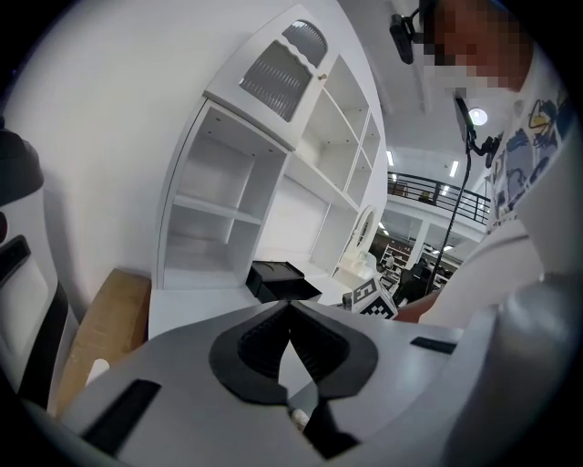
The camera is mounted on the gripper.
Question: camera to point (389, 243) distance pls
Give it in meters.
Answer: 4.37 metres.

Question: Of point (289, 254) and point (190, 312), which one is farther from the camera?
Answer: Point (289, 254).

Question: What distance separates point (354, 240) from point (285, 226), in meters?
Answer: 1.12 metres.

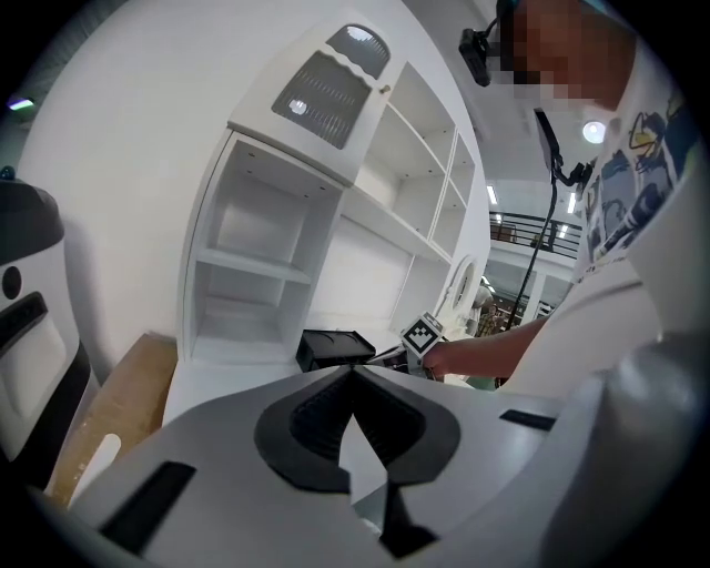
Question: camera to point (269, 356) distance pls
Give it in meters.
Answer: 0.42 metres.

Question: Of point (302, 239) and point (495, 226), which one is farther from the camera?
Answer: Point (495, 226).

Question: What distance separates point (373, 196) from point (307, 254), in meters?
Answer: 0.44 metres.

